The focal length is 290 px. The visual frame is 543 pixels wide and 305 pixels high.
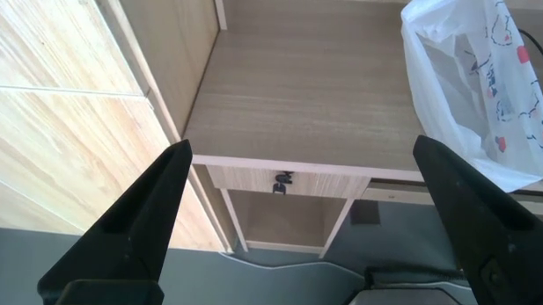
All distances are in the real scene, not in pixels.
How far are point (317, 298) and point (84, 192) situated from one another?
779 mm

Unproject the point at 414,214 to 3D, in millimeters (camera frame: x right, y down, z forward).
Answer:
(569, 250, 1147)

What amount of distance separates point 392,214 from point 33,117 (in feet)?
3.747

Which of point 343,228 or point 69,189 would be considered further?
point 343,228

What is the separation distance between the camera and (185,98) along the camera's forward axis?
483mm

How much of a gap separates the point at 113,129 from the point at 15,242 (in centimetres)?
110.3

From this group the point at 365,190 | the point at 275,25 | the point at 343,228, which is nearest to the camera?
the point at 365,190

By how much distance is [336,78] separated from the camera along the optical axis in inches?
21.78

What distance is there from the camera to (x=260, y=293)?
991 mm

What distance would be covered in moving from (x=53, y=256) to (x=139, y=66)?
1.126m

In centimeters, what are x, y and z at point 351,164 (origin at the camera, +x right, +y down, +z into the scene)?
(12.3, 1.9, 44.4)

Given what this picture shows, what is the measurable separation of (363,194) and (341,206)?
0.124 m

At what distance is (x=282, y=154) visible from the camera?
1.491 ft

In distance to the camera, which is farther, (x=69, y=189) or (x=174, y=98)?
(x=69, y=189)

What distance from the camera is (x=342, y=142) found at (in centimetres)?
46.8

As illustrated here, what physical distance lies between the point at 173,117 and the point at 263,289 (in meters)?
0.777

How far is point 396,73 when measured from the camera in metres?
0.565

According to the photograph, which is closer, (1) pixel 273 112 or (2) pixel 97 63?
(2) pixel 97 63

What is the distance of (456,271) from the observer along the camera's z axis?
3.378 ft

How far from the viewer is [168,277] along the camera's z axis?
3.372 ft

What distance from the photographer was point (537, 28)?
651mm

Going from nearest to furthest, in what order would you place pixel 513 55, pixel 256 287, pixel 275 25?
pixel 513 55, pixel 275 25, pixel 256 287

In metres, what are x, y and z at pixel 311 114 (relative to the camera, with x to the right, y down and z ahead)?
(0.068, -0.064, 0.501)
